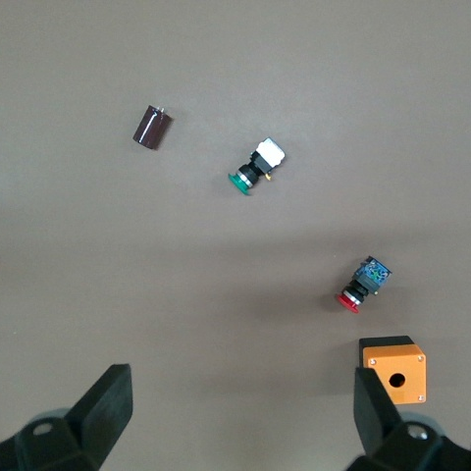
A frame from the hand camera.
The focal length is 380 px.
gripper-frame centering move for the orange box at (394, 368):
right 17.9 cm and down 15.5 cm
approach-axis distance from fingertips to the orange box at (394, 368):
32.5 cm
